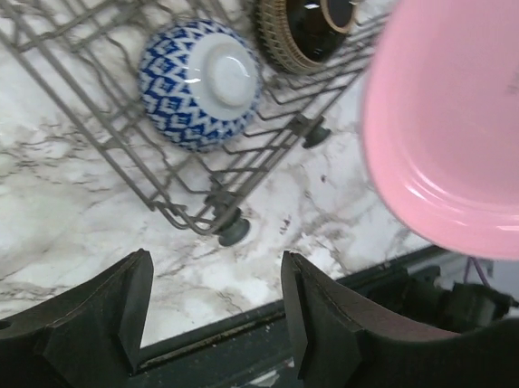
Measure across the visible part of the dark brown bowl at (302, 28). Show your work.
Real size ≈ 8.4 cm
Edges: (260, 34), (346, 34)
Size in pixels = 346 − 260 = 86 px
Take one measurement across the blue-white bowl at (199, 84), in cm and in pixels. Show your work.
Real size ≈ 10.3 cm
Edges: (166, 28), (233, 136)
Size in pixels = √((233 − 166)² + (136 − 28)²) = 127 px
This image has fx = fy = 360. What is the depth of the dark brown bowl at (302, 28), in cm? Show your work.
Depth = focal length × real size ÷ size in pixels = 360 × 8.4 ÷ 86 = 35.2 cm
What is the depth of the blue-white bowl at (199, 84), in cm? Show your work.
Depth = focal length × real size ÷ size in pixels = 360 × 10.3 ÷ 127 = 29.2 cm
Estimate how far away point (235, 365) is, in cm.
40.9
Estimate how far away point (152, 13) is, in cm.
31.2
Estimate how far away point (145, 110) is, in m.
0.32
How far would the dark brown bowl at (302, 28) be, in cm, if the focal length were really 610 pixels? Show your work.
Depth = focal length × real size ÷ size in pixels = 610 × 8.4 ÷ 86 = 59.6 cm
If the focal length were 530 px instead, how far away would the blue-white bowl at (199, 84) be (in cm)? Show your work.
Depth = focal length × real size ÷ size in pixels = 530 × 10.3 ÷ 127 = 43.0 cm
